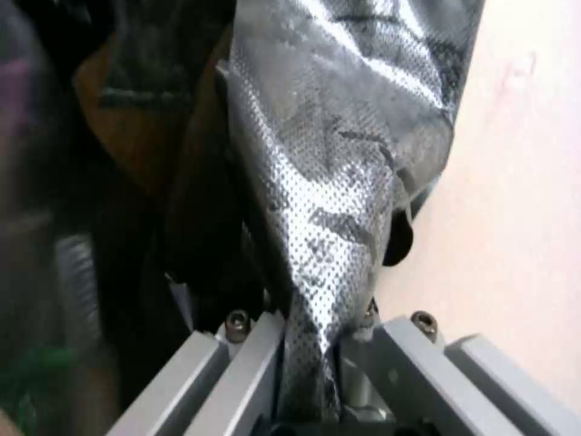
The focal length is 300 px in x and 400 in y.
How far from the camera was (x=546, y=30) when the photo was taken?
0.316 meters

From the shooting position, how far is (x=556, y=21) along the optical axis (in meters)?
0.313

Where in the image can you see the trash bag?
[338, 151]

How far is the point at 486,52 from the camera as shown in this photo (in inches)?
13.10
